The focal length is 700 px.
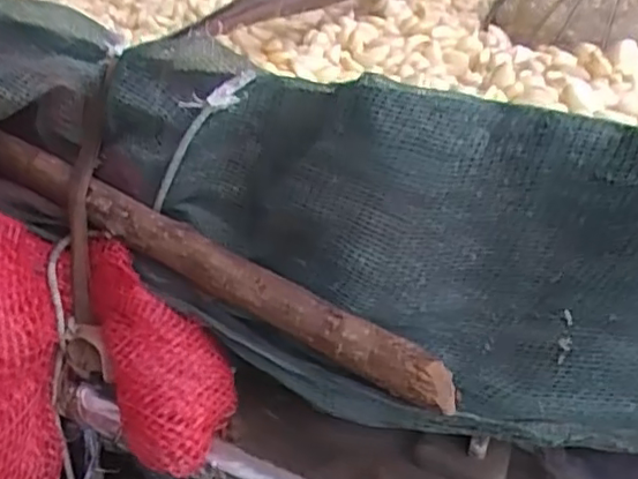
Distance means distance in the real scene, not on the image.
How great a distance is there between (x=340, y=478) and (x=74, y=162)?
22.1cm

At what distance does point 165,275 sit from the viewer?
0.366 meters

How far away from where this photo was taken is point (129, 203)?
1.194 ft

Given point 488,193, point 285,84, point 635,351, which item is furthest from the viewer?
point 285,84

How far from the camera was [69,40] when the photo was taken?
39.2 centimetres

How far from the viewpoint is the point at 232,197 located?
0.377 metres

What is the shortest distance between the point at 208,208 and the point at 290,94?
0.248 ft

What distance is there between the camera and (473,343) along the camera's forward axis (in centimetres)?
33.3

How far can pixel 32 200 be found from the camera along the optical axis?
0.380m

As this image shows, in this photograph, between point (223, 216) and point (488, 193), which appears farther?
point (223, 216)

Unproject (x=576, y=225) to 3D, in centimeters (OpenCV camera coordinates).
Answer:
(10.9, -0.6, 30.5)

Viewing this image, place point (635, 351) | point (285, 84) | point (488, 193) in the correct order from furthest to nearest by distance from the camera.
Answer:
point (285, 84), point (488, 193), point (635, 351)

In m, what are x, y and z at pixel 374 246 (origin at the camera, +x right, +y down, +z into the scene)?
(0.025, 0.003, 0.327)

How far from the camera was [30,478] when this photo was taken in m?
0.348

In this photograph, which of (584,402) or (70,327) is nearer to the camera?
(584,402)

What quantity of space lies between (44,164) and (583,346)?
284 millimetres

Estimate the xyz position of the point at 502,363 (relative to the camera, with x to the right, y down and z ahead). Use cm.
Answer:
(8.2, 5.5, 32.1)

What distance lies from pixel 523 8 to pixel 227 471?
0.645m

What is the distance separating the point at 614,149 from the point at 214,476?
24.3cm

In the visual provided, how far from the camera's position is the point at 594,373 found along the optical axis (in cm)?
29.4

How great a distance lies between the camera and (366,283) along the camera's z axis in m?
0.334

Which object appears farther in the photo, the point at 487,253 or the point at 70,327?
the point at 70,327

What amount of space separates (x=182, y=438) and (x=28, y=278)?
0.115m
